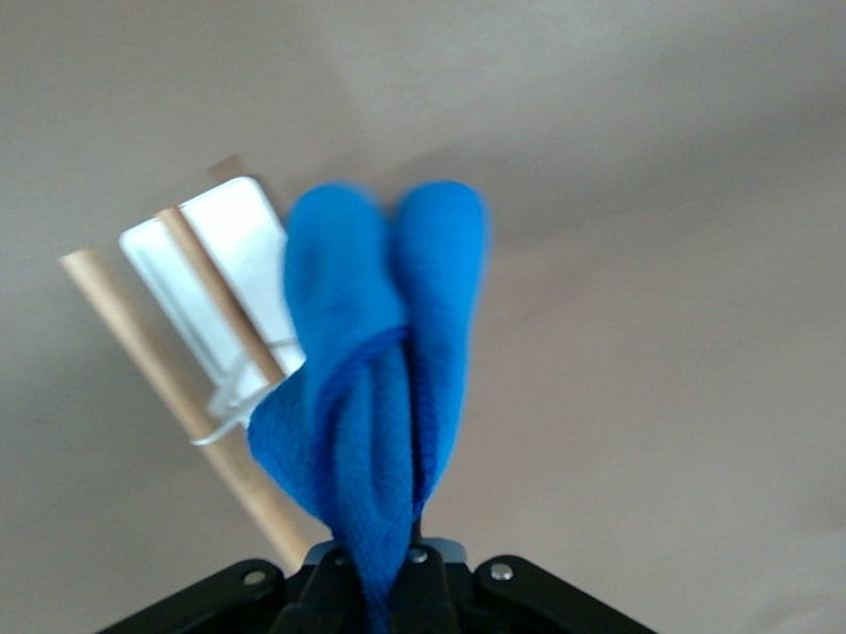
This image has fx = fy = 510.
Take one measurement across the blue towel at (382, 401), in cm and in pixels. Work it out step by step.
True size ≈ 5.9 cm
Edges: (283, 382), (459, 416)
Size in the image = √((459 − 283)² + (416 − 382)²) = 179 px
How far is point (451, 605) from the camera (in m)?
0.094
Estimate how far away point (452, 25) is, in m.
0.359
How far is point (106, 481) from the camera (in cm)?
43.0
